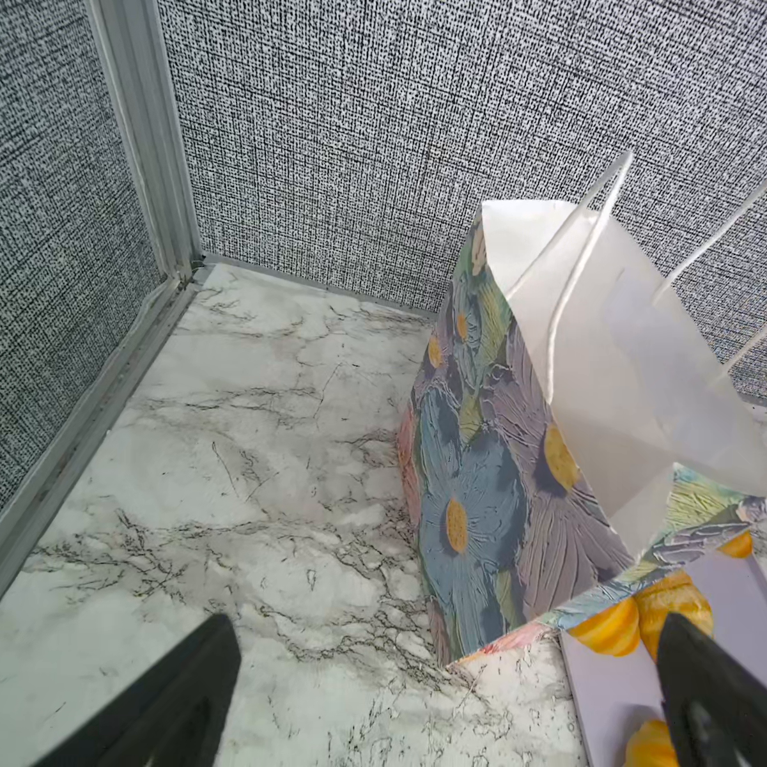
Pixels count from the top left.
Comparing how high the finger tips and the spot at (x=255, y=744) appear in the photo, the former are higher.
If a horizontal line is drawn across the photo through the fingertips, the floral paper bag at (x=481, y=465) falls above it.
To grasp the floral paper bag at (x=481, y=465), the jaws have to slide right.
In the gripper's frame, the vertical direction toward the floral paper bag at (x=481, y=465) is down.
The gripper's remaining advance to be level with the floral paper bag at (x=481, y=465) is 16.1 cm.
